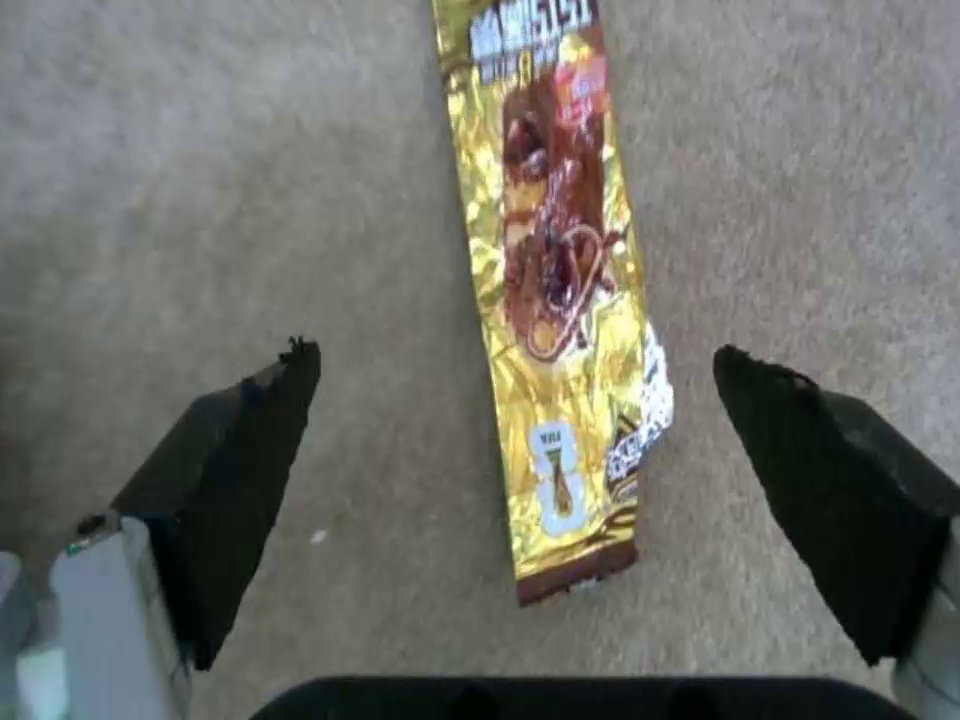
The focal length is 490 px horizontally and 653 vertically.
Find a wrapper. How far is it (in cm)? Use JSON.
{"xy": [578, 366], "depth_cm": 20.5}
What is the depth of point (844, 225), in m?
0.240
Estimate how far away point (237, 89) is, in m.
0.213
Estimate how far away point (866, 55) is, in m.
0.252
